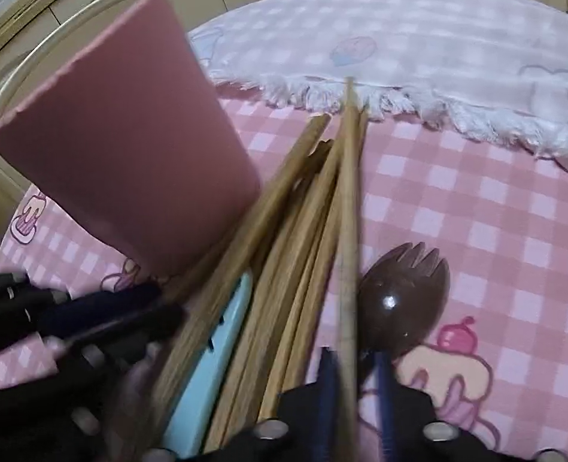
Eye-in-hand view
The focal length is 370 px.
How much distance lies between the spot at (549,90) and the spot at (216,130), point to point, in cm? Answer in JSON.
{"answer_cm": 17.7}
How much distance separates the camera from the spot at (482,361), in cm? Answer in JSON.
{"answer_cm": 11.2}
Give a pixel on a dark spork, and its distance along the optical axis in cm. Answer in JSON.
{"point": [404, 301], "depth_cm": 12.8}
